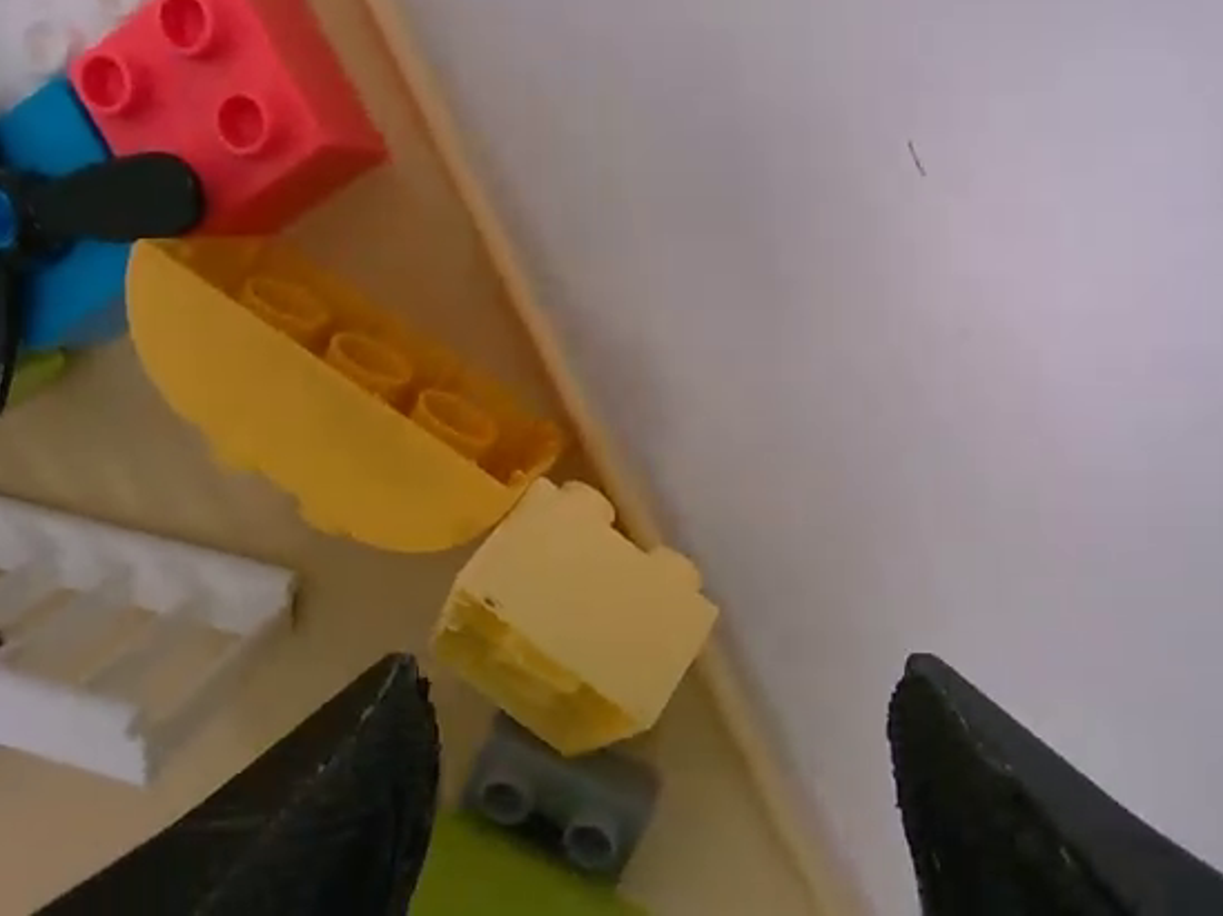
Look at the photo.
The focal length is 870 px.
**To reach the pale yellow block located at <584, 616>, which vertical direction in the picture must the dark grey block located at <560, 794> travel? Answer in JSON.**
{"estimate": "up"}

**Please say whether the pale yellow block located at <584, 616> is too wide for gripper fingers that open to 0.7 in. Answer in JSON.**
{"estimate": true}

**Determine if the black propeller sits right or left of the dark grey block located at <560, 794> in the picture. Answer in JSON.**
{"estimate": "left"}

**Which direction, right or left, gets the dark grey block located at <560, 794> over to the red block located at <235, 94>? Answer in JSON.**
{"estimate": "left"}

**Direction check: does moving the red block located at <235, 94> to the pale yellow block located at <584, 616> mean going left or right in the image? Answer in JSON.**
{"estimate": "right"}

